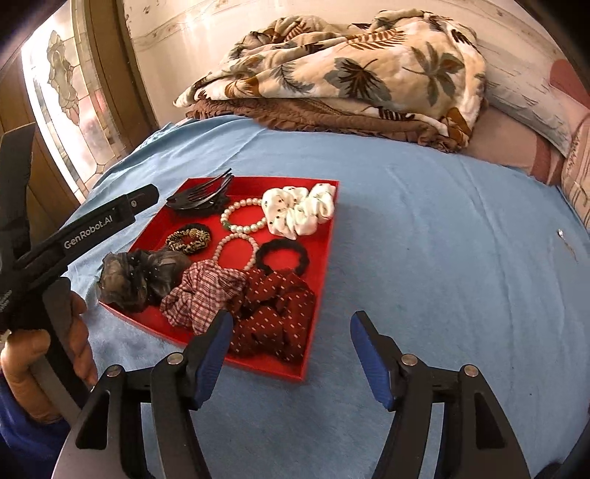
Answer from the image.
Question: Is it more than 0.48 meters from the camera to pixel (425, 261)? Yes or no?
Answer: no

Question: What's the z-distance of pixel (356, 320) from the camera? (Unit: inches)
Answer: 4.1 inches

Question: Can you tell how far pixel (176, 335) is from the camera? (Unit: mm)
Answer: 191 millimeters

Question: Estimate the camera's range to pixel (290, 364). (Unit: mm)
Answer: 165 millimeters

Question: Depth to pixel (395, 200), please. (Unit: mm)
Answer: 294 millimeters

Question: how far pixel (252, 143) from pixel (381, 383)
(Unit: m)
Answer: 0.512 meters

